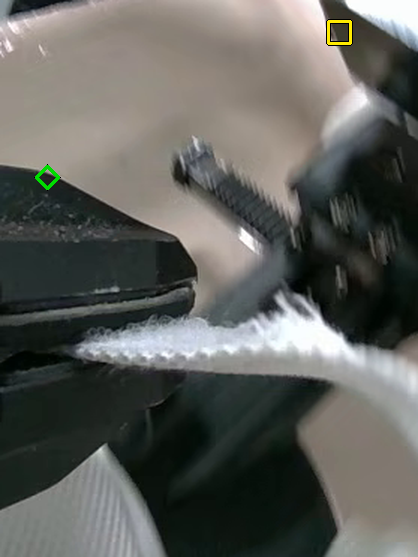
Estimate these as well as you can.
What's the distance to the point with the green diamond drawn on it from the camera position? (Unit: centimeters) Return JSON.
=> {"result_cm": 6.6}
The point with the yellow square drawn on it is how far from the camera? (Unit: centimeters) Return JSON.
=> {"result_cm": 9.7}
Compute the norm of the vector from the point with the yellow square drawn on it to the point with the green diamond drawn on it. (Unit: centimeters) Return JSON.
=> {"result_cm": 6.0}
